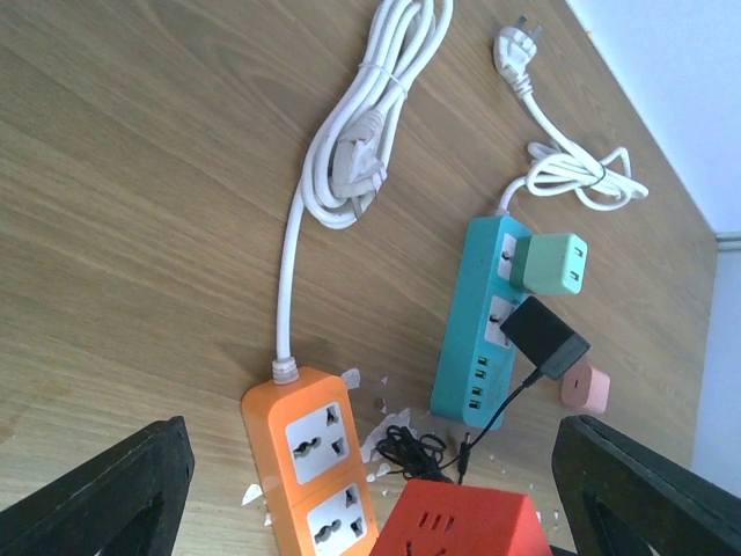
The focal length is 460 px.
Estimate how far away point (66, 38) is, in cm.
19.6
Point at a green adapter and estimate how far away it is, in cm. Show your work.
Position in the image: (549, 265)
Opposite edges: (513, 264), (585, 264)
Apparent span = 585 - 513 = 72 px
Real span ~ 5.0 cm
Depth = focal length * real span / apparent span = 460 * 5.0 / 72 = 31.9 cm
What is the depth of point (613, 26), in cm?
49.3
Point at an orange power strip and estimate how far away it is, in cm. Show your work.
Position in the image: (299, 423)
Opposite edges: (261, 478), (359, 455)
Apparent span = sqrt((359 - 261)**2 + (478 - 455)**2) = 101 px
Real span ~ 5.4 cm
Depth = focal length * real span / apparent span = 460 * 5.4 / 101 = 24.6 cm
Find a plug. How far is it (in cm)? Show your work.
Position in the image: (515, 49)
Opposite edges: (493, 44), (532, 55)
Apparent span = sqrt((532 - 493)**2 + (55 - 44)**2) = 41 px
Real span ~ 3.3 cm
Depth = focal length * real span / apparent span = 460 * 3.3 / 41 = 37.0 cm
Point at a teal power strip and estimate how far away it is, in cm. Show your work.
Position in the image: (477, 356)
Opposite edges: (464, 423), (507, 215)
Apparent span = sqrt((507 - 464)**2 + (423 - 215)**2) = 212 px
Real span ~ 15.5 cm
Depth = focal length * real span / apparent span = 460 * 15.5 / 212 = 33.6 cm
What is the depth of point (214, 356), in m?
0.24
